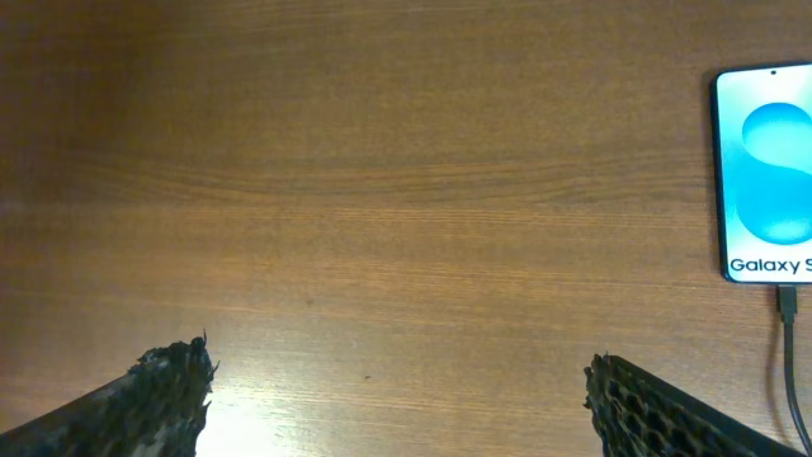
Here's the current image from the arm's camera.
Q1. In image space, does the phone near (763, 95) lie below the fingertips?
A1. no

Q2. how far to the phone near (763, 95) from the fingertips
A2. approximately 360 millimeters

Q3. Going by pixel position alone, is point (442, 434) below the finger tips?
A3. yes

